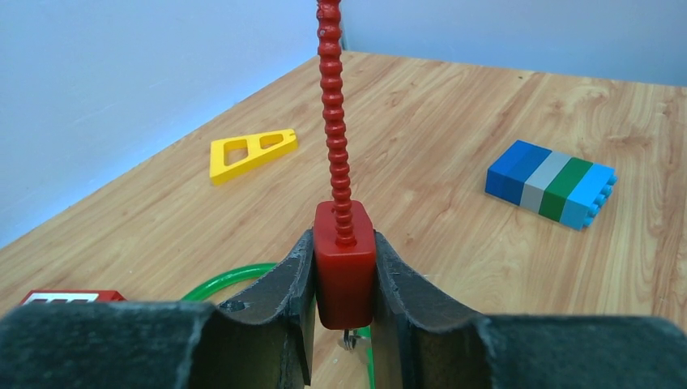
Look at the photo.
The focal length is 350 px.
Q1. Determine the additional camera distance of point (232,27) over the yellow triangle seen at (253,151).
A1. Approximately 13.2 cm.

Q2. quick q: point (67,18) under 30 cm from the cam? (yes/no)
A2. No.

Q3. How far are the yellow triangle seen at (253,151) and point (295,66) from each other?
A3. I get 34.7 cm.

Q4. Depth reading at point (377,44)?
A4. Roughly 76.6 cm from the viewpoint.

Q5. Camera distance of point (347,130)?
A5. 51.7 cm or so.

Q6. Okay, point (295,66) versus point (646,171): which one's closer to the camera?
A6. Point (646,171) is closer.

